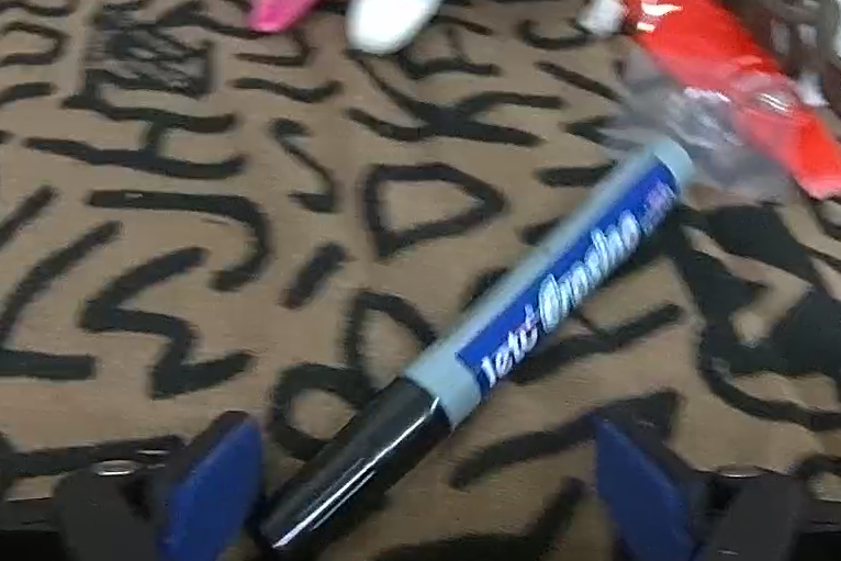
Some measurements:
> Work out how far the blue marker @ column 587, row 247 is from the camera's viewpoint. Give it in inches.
7.2 in
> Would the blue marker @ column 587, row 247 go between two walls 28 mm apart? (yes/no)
Yes
